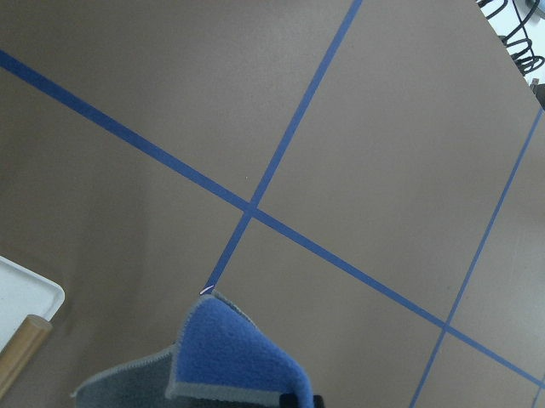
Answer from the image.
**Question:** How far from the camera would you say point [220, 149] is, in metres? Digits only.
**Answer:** 0.370

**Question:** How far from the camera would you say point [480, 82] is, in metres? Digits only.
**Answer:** 0.565

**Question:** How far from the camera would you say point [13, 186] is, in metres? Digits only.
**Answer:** 0.289

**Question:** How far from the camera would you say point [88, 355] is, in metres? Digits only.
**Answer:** 0.333

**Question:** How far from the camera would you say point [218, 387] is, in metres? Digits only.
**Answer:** 0.173

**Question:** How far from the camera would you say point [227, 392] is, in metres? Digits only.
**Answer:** 0.169

